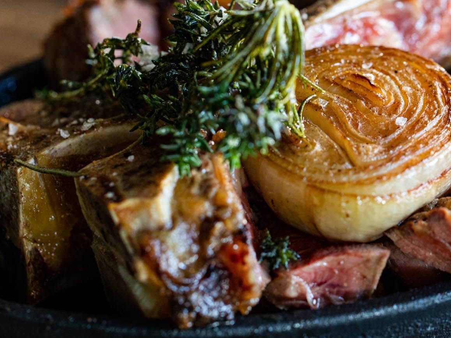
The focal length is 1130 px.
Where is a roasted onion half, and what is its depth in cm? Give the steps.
Pixel: (366, 143)
Opposite edges: (279, 215), (449, 76)
Size in pixels = sqrt((449 - 279)**2 + (215 - 76)**2) = 220 px
True size ~ 6.2 cm
Depth = focal length * true size / size in pixels = 1130 * 6.2 / 220 = 31.8 cm
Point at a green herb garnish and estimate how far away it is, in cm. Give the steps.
Pixel: (208, 77)
Opposite edges: (46, 98), (304, 56)
Size in pixels = sqrt((304 - 46)**2 + (98 - 56)**2) = 261 px
True size ~ 7.0 cm
Depth = focal length * true size / size in pixels = 1130 * 7.0 / 261 = 30.3 cm
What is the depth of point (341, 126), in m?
0.321
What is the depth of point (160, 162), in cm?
30.8
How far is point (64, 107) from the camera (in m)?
0.370
